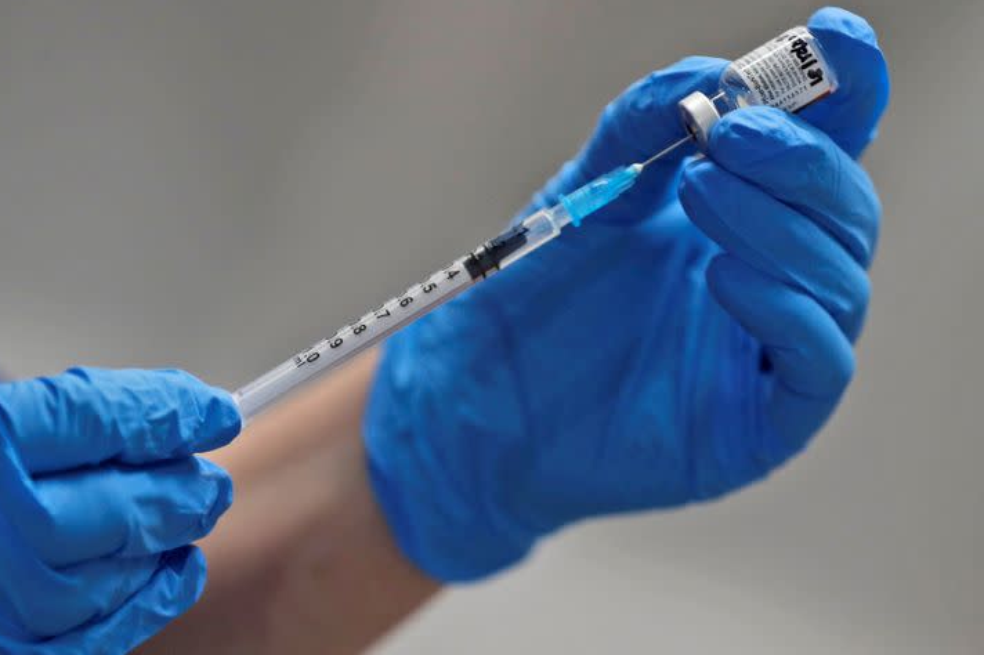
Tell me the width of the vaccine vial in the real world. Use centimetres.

1.4 cm

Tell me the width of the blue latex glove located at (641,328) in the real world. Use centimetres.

8.6 cm

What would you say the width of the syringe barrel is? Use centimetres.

0.6 cm

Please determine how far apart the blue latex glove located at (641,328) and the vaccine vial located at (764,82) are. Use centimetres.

8.6 cm

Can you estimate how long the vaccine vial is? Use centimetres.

3.2 cm

